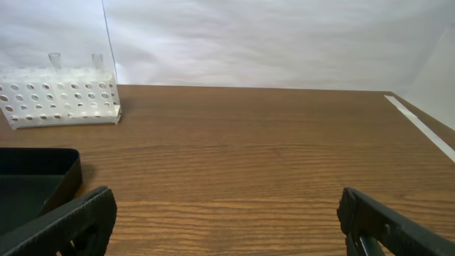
Query: For alignment with the white perforated rack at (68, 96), would you move the gripper left or right?
Result: left
Query: How far ahead along the tool axis is the black tray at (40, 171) from the TCP? Roughly is fine. Spell it out.
Result: fifteen centimetres
Query: What forward advance puts the fingertips level with the white perforated rack? Roughly is fine. Spell it out.
Result: twenty-eight centimetres
Query: Should the hand be moved left or right to match up with the black tray?
Result: left
